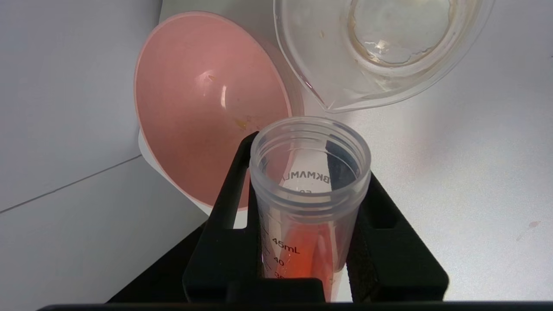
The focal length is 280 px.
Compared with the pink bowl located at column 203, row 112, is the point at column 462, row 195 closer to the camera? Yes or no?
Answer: Yes.
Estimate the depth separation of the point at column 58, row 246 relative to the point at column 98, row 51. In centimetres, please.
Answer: 10.9 cm.
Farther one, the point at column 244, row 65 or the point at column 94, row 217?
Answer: The point at column 94, row 217.
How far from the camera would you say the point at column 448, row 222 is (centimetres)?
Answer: 22.5 cm.
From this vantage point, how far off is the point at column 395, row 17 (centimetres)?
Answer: 19.1 cm.
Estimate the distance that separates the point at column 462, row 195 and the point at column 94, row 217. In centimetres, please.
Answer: 44.3 cm.
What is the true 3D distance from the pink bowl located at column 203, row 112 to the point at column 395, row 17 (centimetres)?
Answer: 18.3 cm.
